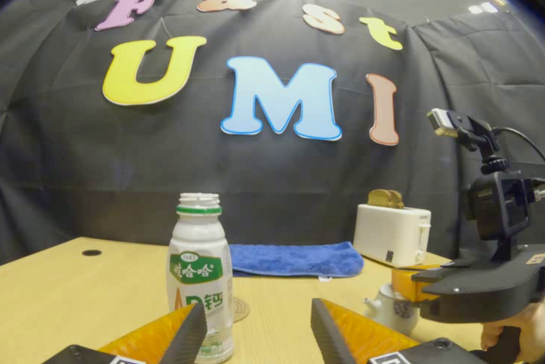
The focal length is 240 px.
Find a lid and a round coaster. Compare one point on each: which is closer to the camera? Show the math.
Lid: pixel (196, 203), depth ≈ 19.5 cm
Round coaster: pixel (239, 306), depth ≈ 35.4 cm
Compare the depths: 19.5 < 35.4
Answer: lid
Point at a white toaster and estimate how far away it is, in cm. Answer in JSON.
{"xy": [391, 233], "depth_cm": 51.9}
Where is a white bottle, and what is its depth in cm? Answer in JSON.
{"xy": [200, 255], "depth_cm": 18.5}
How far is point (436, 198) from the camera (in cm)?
69.4
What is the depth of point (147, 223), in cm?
64.9
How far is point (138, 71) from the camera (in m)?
0.614
